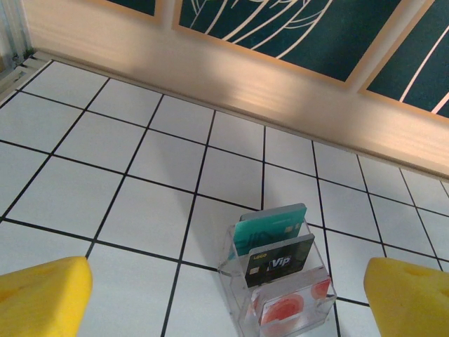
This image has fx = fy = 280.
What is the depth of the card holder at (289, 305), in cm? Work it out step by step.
Real size ≈ 12.6 cm
Edge pixels: (219, 277), (334, 301)
Apparent size = √((334 − 219)² + (301 − 277)²) = 117 px
Distance = focal length × real size / apparent size = 280 × 12.6 / 117 = 30.2 cm
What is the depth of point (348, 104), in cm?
52.4
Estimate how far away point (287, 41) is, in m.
0.457
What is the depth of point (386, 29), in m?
0.428
